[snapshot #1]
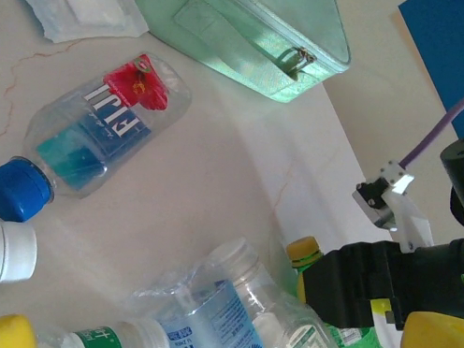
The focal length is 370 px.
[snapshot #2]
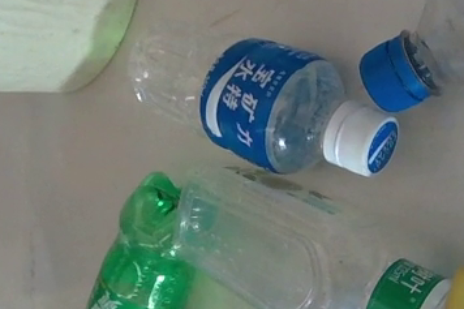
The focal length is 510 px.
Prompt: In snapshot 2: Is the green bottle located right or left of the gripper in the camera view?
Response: Left

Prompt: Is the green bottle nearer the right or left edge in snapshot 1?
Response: Right

